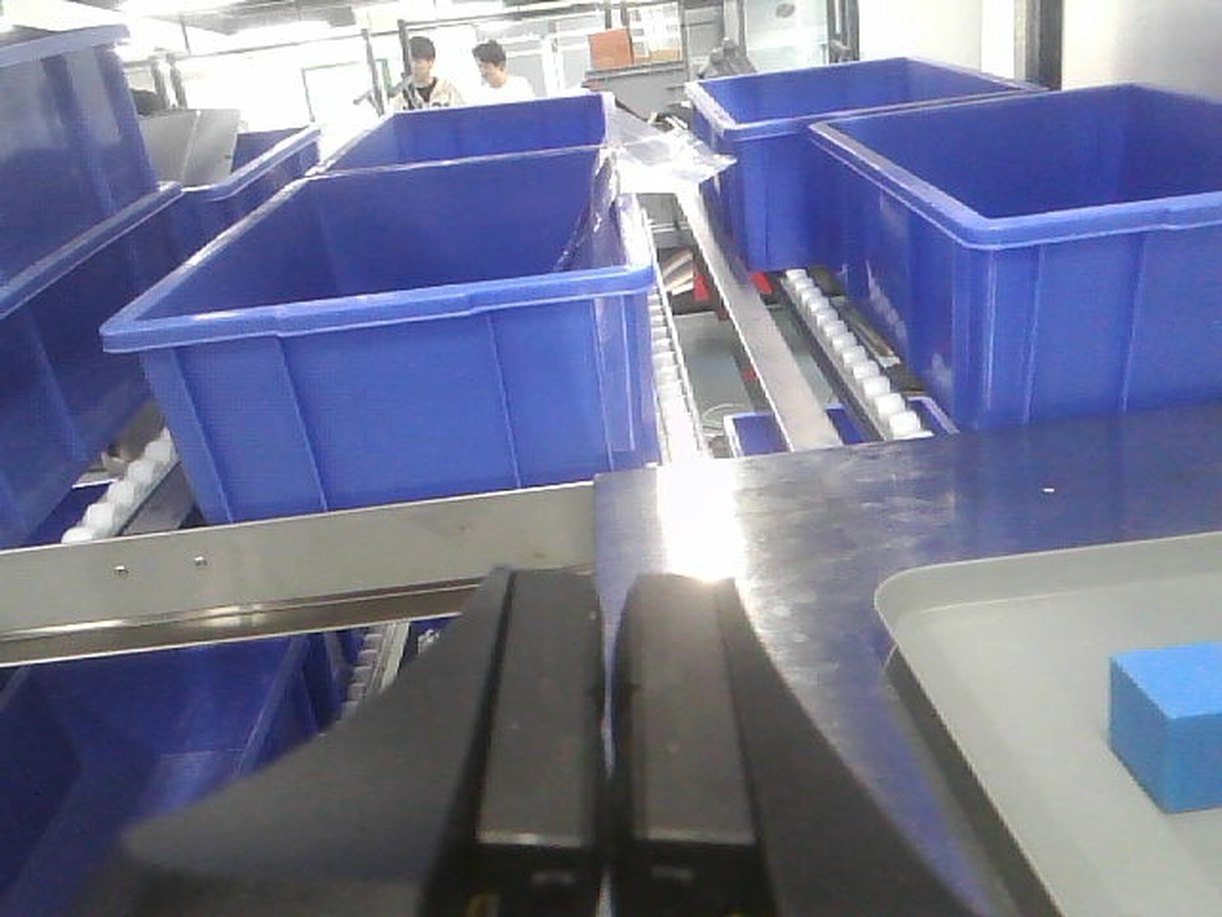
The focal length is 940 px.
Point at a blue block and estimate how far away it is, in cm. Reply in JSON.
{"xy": [1167, 700], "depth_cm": 28.9}
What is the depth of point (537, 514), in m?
0.646
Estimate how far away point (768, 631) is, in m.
0.462
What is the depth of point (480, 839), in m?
0.074
